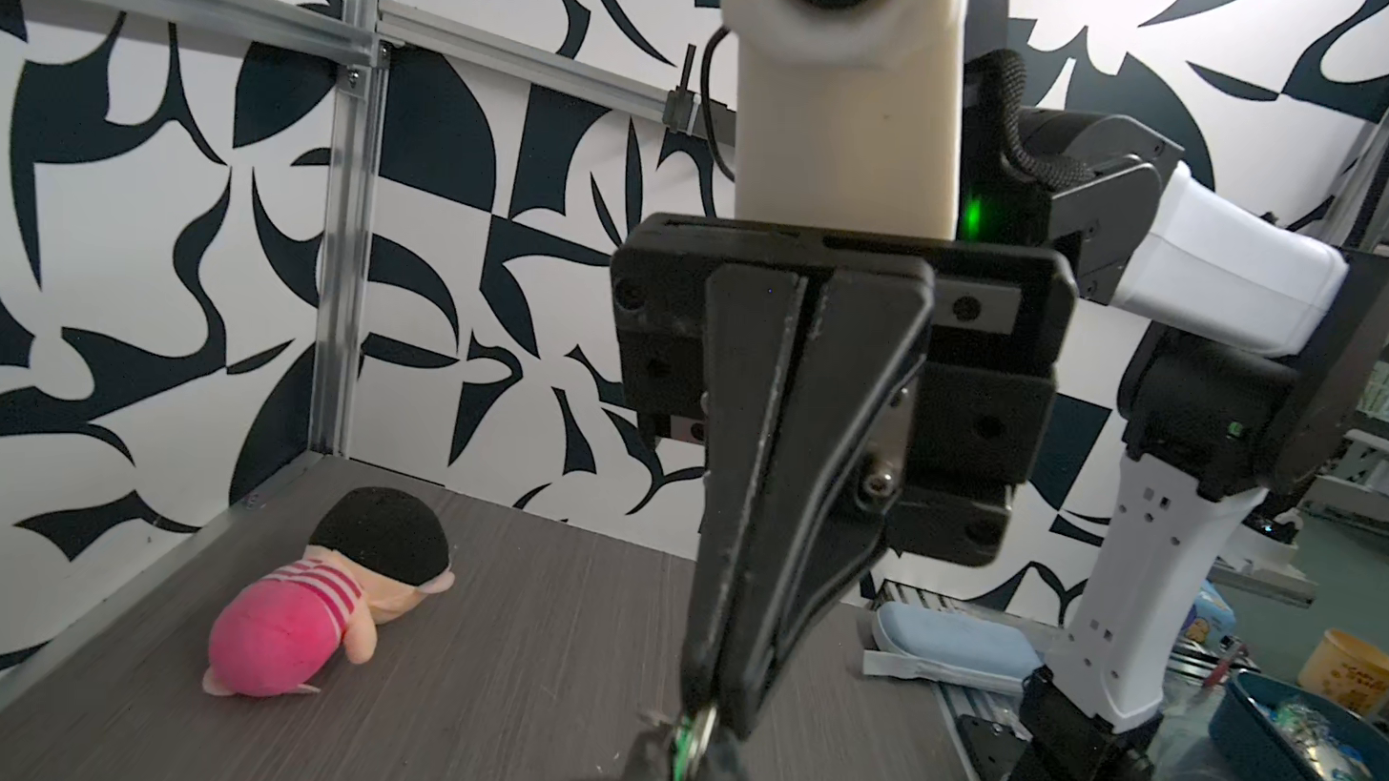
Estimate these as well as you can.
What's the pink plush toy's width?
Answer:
91mm
